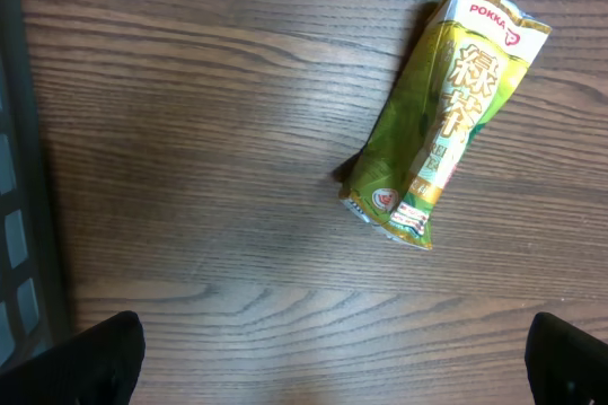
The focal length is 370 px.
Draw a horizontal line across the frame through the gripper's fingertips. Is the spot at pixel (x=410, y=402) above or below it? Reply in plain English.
In the frame, the spot at pixel (x=410, y=402) is below the gripper's fingertips.

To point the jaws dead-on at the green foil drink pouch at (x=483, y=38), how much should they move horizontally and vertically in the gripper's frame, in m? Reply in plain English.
The in-plane displacement from the gripper axis to the green foil drink pouch at (x=483, y=38) amounts to 0.074 meters to the right and 0.066 meters up.

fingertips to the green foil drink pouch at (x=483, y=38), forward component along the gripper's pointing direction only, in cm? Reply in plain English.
The forward distance from the fingertips along the gripper's axis to the green foil drink pouch at (x=483, y=38) is 11.9 centimeters.

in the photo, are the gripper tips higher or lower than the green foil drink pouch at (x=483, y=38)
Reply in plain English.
In the photo, the gripper tips appear lower than the green foil drink pouch at (x=483, y=38).

